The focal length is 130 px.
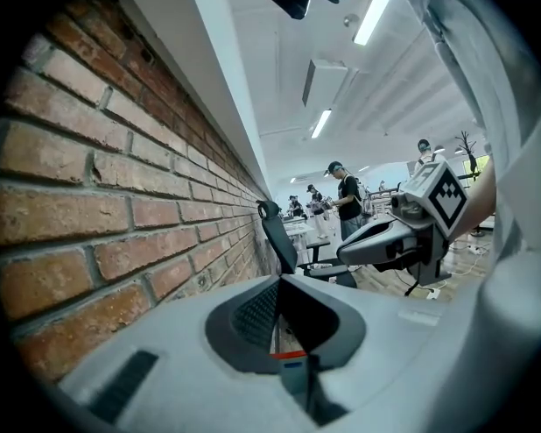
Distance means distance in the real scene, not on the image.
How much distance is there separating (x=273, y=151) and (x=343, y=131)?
7.790 ft

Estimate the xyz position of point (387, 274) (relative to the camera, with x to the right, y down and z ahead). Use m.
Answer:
(1.450, 0.750, 1.246)

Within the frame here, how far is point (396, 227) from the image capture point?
0.444ft

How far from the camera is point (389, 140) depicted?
325.1cm

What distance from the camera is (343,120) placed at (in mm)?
2881

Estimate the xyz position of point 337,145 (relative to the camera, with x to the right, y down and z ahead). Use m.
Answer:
(2.178, -2.324, 3.669)

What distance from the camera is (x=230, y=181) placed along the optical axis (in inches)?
27.16

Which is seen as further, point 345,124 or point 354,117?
point 345,124

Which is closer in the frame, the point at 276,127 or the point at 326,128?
the point at 276,127

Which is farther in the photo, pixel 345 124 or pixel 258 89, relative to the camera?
pixel 345 124

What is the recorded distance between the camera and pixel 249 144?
25.94 inches

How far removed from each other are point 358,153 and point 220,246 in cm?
517.0

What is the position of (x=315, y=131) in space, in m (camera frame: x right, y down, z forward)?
(1.173, -2.215, 2.969)

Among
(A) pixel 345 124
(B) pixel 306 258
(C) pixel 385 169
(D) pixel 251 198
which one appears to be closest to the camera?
(D) pixel 251 198

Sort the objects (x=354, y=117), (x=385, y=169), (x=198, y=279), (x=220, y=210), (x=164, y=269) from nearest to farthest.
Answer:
1. (x=164, y=269)
2. (x=198, y=279)
3. (x=220, y=210)
4. (x=354, y=117)
5. (x=385, y=169)

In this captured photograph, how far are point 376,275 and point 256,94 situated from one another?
340.7 cm

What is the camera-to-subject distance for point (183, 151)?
11.70 inches

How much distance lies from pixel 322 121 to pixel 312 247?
9.378 feet

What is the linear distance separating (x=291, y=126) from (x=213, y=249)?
3.335 metres

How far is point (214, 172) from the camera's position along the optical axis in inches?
19.56

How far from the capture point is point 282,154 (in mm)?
3926

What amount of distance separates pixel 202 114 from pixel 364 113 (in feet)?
13.968

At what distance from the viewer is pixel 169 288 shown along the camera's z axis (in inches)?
7.38
